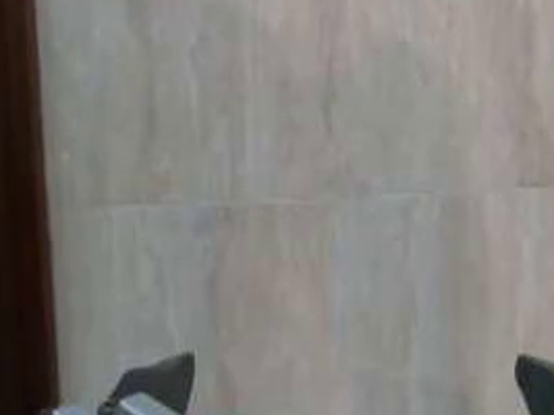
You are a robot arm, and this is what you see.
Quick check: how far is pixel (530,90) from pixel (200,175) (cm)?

27.5cm

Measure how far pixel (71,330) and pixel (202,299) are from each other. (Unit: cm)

11.8cm

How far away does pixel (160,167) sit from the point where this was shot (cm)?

57.0cm

